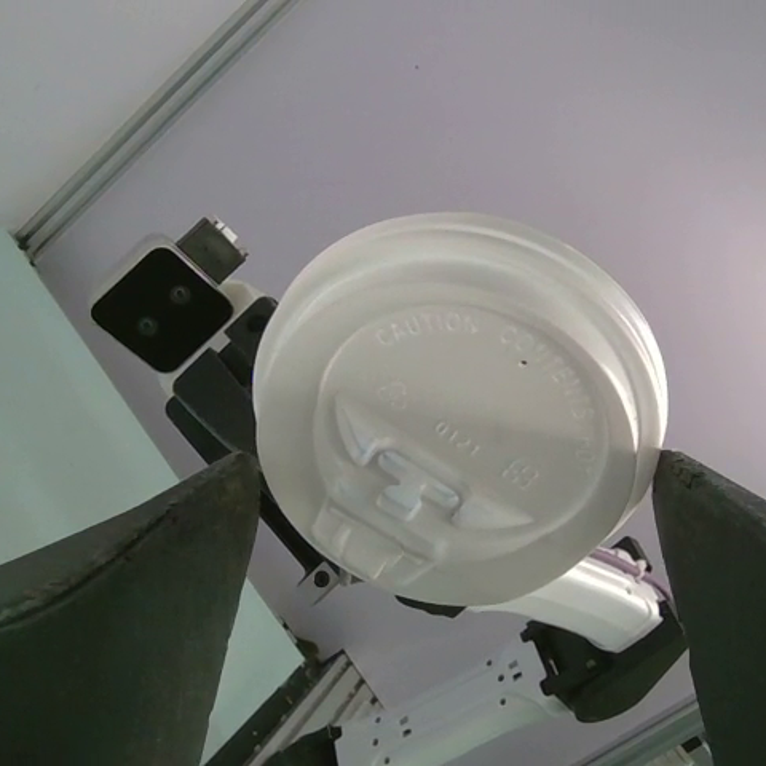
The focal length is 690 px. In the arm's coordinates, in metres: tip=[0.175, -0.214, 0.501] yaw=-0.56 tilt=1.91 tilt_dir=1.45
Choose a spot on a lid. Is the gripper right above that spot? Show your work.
Lid: pixel (460, 386)
Where the gripper would land: (345, 549)
Error right in the image ≈ -0.017 m, ignoring height (the point only appears right of the landing spot because of the viewpoint)
Error up in the image ≈ -0.013 m, ignoring height (the point only appears above the landing spot because of the viewpoint)
Image right, in the arm's axes = (cos(yaw), sin(yaw)) = (cos(-0.56), sin(-0.56)) = (0.847, -0.531)
Image up, in the arm's axes = (-sin(yaw), cos(yaw)) = (0.531, 0.847)
Move = error right * image right + error up * image up = -0.017 * (0.847, -0.531) + (-0.013) * (0.531, 0.847) = (-0.021, -0.002) m
Target = tip + move = (0.175, -0.214) + (-0.021, -0.002) = (0.154, -0.216) m
Distance to move = sqrt((-0.021)^2 + (-0.002)^2) = 0.021 m
Lined up (within 0.02 m)? 0.021 >= 0.02, so no
